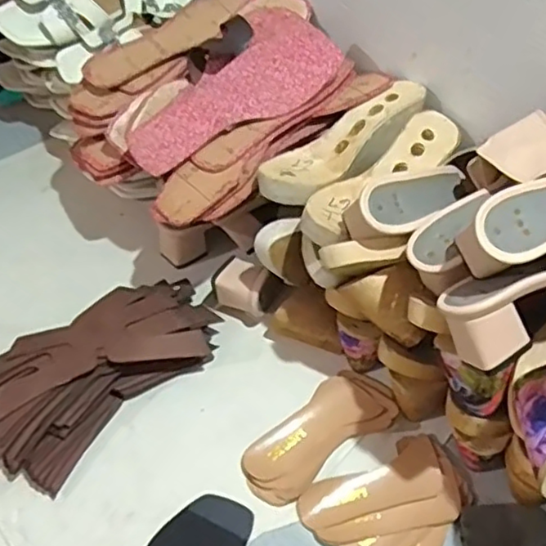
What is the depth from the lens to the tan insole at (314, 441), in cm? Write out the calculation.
Edge pixels: (249, 489), (384, 384)
Real size across the line of sight ≈ 18.7 cm
Apparent size = √((384 − 249)² + (489 − 384)²) = 171 px
Focal length ≈ 630 px
Distance = focal length × real size / apparent size = 630 × 18.7 / 171 = 68.9 cm
